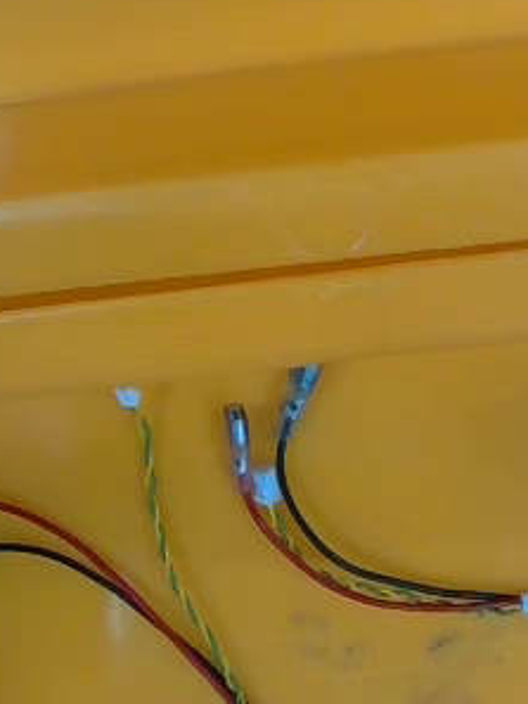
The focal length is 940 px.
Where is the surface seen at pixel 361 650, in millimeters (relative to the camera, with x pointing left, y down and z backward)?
(-26, 78, -250)

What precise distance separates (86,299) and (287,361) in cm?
3.2

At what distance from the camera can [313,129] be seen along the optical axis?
0.15 meters

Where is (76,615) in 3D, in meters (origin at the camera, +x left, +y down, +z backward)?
(0.049, 0.069, -0.250)

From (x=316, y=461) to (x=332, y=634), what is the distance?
0.05m

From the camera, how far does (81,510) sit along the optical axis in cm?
23.6

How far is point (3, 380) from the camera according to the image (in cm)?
14.8

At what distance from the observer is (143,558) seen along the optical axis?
24.1 centimetres

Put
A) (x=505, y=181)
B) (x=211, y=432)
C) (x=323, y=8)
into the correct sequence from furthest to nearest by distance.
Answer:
(x=211, y=432) → (x=323, y=8) → (x=505, y=181)

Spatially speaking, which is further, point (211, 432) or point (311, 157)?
point (211, 432)

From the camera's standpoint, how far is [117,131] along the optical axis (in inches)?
6.59

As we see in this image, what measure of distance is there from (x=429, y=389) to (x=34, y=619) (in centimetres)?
12.2

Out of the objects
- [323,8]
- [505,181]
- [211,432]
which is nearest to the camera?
[505,181]

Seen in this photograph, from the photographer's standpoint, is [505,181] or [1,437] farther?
[1,437]

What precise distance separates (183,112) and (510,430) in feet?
0.35

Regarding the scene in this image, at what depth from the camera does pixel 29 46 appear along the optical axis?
18.9 centimetres

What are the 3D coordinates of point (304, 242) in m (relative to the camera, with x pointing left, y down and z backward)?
(-0.006, -0.016, -0.137)

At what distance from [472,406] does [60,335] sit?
0.358 ft

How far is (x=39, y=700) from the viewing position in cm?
26.4

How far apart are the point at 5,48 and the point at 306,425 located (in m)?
0.11

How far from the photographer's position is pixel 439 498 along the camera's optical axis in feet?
0.75

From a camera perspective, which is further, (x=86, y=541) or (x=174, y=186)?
(x=86, y=541)

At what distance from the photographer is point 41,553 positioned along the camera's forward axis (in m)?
0.24
